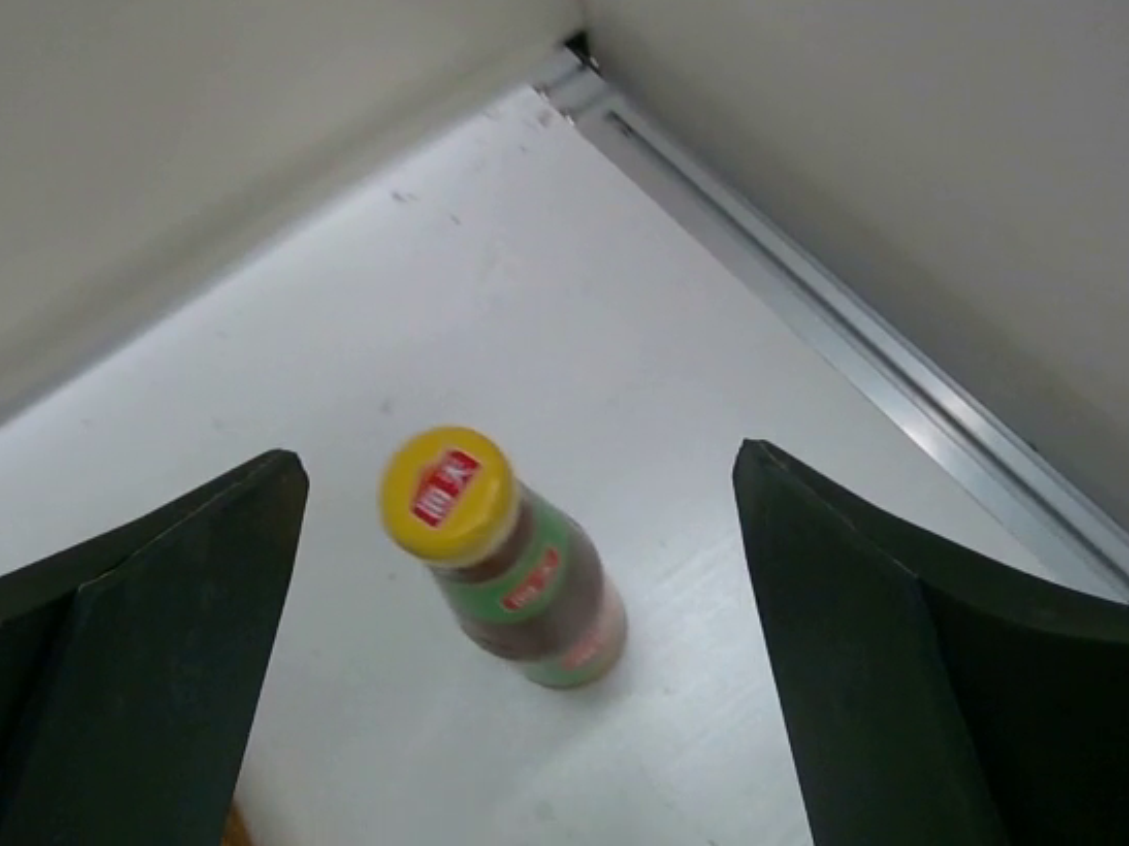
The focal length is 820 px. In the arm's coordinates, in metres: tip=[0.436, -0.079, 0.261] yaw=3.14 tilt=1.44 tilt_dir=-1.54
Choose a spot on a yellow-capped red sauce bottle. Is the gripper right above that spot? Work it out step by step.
Yellow-capped red sauce bottle: pixel (525, 584)
Going straight down, the gripper lands at: (653, 690)
Gap right in the picture ≈ -0.019 m
Gap up in the picture ≈ 0.003 m
Picture right, in the arm's axes = (cos(yaw), sin(yaw)) = (cos(3.14), sin(3.14)) = (-1.000, 0.002)
Picture up, in the arm's axes = (-sin(yaw), cos(yaw)) = (-0.002, -1.000)
Move = gap right × picture right + gap up × picture up = -0.019 × (-1.000, 0.002) + 0.003 × (-0.002, -1.000) = (0.019, -0.003) m
Target = tip + move = (0.436, -0.079) + (0.019, -0.003) = (0.455, -0.082) m
Distance to move = √(0.019² + (-0.003)²) = 0.019 m
Lined up (within 0.02 m)? 0.019 < 0.02, so yes
